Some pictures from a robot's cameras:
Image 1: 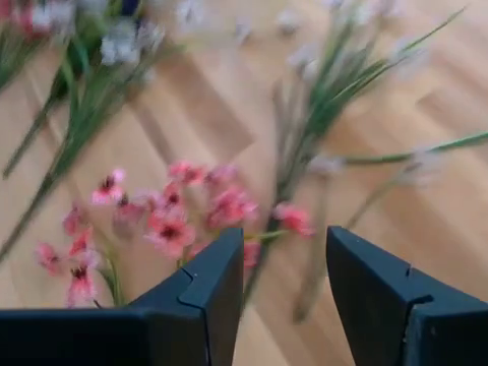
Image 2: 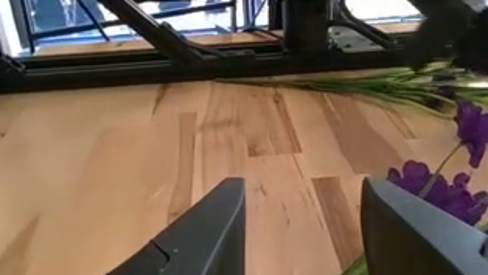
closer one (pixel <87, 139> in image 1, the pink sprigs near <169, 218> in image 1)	the pink sprigs near <169, 218> in image 1
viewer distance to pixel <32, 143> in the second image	45.3 cm
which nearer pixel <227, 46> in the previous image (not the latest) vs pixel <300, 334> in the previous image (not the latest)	pixel <300, 334> in the previous image (not the latest)
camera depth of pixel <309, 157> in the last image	40.5 cm
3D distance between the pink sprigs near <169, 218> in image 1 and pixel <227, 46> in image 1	20.4 cm
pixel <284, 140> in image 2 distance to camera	43.4 cm
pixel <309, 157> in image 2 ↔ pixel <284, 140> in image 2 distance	3.7 cm
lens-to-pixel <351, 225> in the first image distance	27.1 cm
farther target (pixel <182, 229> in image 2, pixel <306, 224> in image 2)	pixel <306, 224> in image 2
